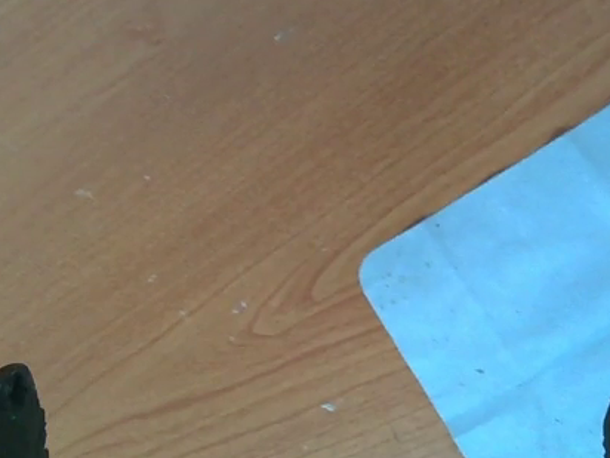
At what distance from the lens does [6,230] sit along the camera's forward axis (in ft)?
0.813

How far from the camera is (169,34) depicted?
0.225 meters

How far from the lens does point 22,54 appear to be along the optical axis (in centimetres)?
24.4

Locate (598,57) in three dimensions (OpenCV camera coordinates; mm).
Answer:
(97, -56, 184)

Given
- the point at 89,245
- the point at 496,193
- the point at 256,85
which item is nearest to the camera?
the point at 496,193

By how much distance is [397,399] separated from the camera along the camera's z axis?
205 mm

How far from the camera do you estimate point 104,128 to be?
9.22 inches

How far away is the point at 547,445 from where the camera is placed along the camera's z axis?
0.192 metres

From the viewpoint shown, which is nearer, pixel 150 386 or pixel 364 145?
pixel 364 145

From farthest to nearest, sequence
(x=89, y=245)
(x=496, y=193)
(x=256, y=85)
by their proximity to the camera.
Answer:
(x=89, y=245) → (x=256, y=85) → (x=496, y=193)

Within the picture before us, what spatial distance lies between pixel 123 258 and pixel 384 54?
0.421 feet

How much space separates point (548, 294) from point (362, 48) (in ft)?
0.348

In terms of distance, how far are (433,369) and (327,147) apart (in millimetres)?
86

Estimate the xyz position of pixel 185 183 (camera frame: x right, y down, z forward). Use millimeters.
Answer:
(-46, -18, 225)

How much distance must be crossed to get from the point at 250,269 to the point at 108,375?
0.075m

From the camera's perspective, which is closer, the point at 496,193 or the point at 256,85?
the point at 496,193

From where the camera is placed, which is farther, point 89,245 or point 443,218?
point 89,245

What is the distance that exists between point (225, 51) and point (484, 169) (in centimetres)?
10.6

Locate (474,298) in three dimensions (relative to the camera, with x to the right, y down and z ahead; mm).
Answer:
(57, 23, 197)

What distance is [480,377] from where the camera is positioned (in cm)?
19.7

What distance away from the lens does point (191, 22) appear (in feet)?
0.731

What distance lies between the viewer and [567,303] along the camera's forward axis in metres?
0.189

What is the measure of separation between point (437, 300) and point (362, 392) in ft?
0.139
